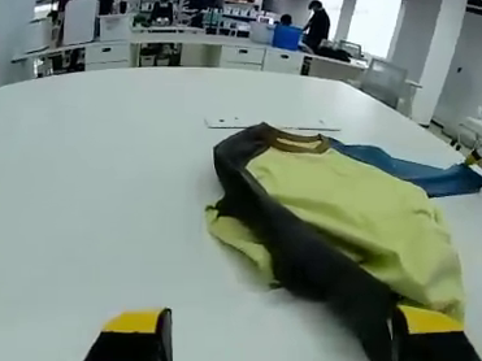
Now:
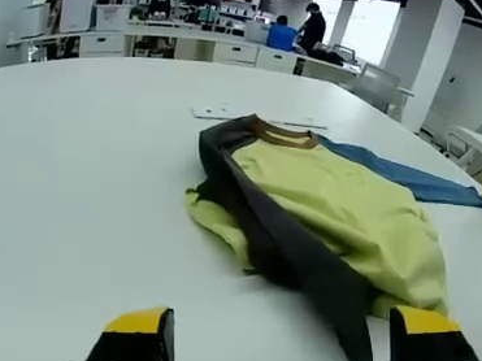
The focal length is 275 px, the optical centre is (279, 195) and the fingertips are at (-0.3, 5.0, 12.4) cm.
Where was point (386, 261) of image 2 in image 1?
[404, 267]
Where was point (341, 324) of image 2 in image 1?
[365, 332]
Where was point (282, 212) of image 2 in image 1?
[299, 222]
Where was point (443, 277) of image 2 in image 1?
[460, 279]
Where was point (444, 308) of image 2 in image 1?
[461, 310]
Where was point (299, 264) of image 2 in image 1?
[320, 275]
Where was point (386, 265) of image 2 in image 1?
[404, 271]
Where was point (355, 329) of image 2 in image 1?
[378, 335]
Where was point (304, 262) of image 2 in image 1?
[325, 273]
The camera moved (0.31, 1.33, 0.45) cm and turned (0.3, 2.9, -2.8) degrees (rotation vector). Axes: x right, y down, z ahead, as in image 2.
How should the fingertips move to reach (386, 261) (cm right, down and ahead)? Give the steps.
Same point in image 1: (404, 267)
Lens distortion: too large to triangulate
Depth ≈ 20.5 cm
Right of the camera ≈ 8.7 cm
Down from the camera ≈ 5.3 cm
Offset = (right, down, depth) - fingertips = (8.7, 5.3, 20.5) - (-0.3, 5.0, 12.4) = (9.0, 0.3, 8.1) cm
If I closed now, would that point be between the fingertips? no
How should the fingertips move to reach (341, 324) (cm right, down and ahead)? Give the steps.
Same point in image 1: (365, 332)
Lens distortion: too large to triangulate
Depth ≈ 18.9 cm
Right of the camera ≈ 4.8 cm
Down from the camera ≈ 9.8 cm
Offset = (right, down, depth) - fingertips = (4.8, 9.8, 18.9) - (-0.3, 5.0, 12.4) = (5.1, 4.8, 6.5) cm
If I closed now, would that point be between the fingertips? no
